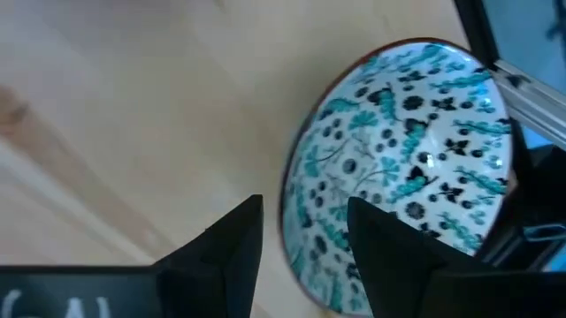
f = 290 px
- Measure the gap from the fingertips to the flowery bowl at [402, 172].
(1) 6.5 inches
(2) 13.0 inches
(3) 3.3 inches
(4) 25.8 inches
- 3
